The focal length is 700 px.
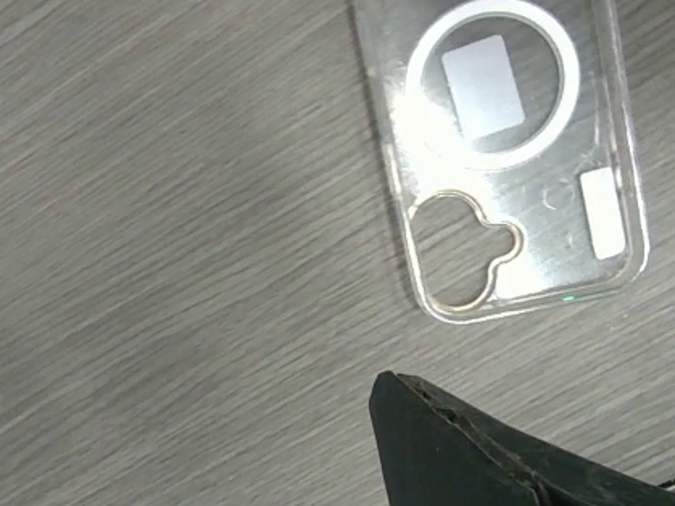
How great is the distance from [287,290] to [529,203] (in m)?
0.087

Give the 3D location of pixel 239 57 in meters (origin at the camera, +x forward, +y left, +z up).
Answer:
(0.242, 0.035, 0.067)

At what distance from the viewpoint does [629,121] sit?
0.819 ft

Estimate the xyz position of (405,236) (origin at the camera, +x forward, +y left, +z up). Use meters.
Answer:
(0.252, -0.022, 0.006)

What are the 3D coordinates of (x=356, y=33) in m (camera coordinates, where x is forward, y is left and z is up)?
(0.243, -0.005, 0.073)

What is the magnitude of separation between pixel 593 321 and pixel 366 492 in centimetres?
10.1

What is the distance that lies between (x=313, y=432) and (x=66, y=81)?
15.8cm

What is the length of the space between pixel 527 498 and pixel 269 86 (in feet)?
0.605

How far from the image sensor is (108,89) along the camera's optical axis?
24.2 centimetres

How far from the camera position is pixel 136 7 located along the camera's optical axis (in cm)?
23.9

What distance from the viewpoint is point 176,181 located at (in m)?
0.247

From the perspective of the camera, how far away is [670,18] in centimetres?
24.6

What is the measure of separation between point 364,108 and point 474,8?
0.046m

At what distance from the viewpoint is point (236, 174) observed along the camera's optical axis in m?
0.247

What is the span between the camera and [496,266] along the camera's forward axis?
0.254 m

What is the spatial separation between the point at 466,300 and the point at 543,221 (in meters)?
0.036

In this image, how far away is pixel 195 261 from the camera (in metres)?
0.251

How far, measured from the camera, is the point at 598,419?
0.264 m
